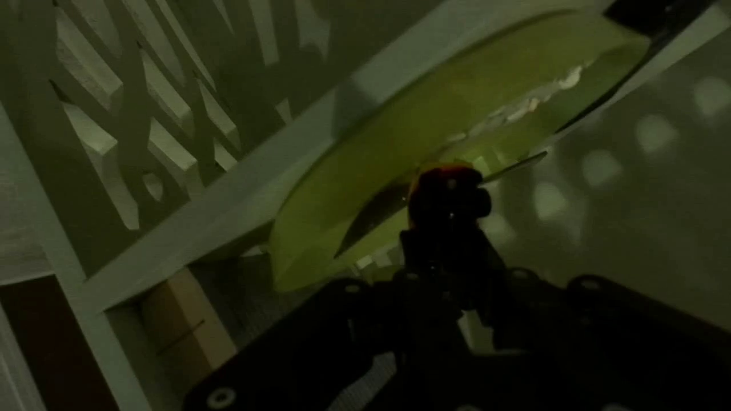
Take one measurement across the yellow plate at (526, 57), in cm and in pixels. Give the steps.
Actual size ~ 14.5 cm
Edges: (270, 251), (613, 22)
Size in the image = sqrt((613 - 270)**2 + (251 - 22)**2) = 412 px
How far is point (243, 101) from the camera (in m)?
0.41
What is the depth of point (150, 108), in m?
0.24
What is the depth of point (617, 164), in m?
0.32
